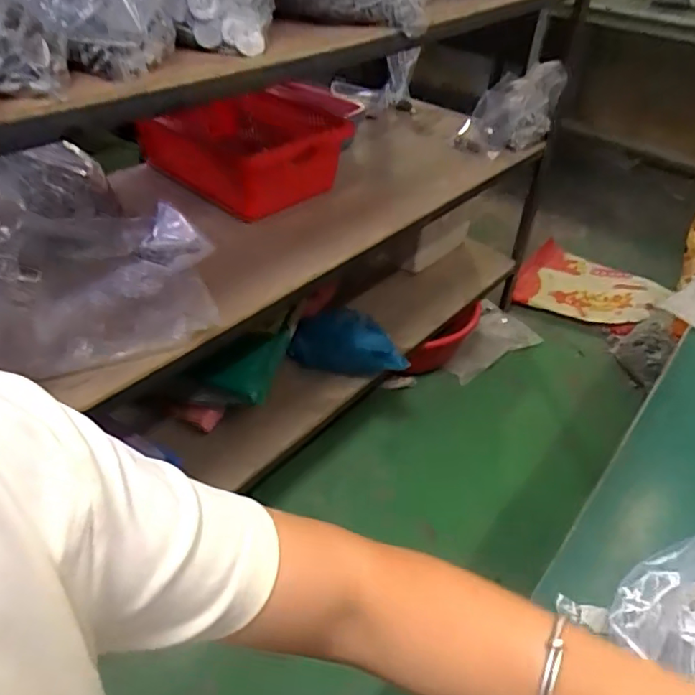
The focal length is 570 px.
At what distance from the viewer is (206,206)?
1.167 m

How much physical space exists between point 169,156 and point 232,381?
479mm

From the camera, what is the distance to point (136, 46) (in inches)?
23.69

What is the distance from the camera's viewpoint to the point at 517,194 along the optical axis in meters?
2.668

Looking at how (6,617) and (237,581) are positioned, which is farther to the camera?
(237,581)

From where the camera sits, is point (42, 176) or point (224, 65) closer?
point (224, 65)

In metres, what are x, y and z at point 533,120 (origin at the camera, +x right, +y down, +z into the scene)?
(0.448, -0.548, 1.367)

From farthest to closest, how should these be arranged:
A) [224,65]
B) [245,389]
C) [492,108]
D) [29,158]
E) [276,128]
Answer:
[492,108], [276,128], [245,389], [29,158], [224,65]

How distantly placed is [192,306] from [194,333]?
0.161 feet

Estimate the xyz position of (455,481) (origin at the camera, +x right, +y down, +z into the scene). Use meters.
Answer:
(0.261, 0.323, 1.369)

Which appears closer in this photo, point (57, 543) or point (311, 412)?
point (57, 543)

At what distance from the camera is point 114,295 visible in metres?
0.916

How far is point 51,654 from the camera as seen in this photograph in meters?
0.216

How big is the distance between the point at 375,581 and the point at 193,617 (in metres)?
0.102

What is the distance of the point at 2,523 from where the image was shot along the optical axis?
0.206 metres

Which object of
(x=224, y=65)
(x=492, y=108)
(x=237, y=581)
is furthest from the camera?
(x=492, y=108)

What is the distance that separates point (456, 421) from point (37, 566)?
140.5 cm

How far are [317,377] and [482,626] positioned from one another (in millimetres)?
985

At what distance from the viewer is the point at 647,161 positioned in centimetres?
254.0

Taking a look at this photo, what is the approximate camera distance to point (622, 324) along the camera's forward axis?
1.778m

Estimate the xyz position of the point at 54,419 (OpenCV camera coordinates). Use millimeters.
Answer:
(-119, 29, 230)

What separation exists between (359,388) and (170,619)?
1.023 m

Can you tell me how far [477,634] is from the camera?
30.2 cm
